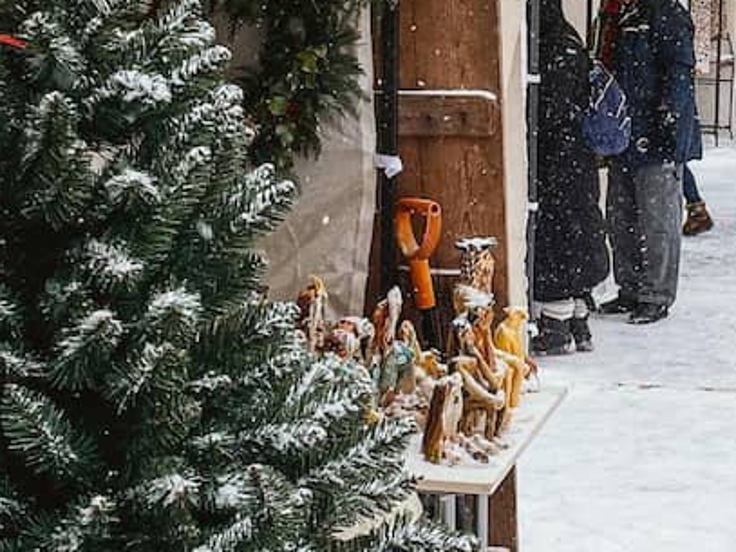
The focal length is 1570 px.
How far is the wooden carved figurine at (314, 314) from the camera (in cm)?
364.1
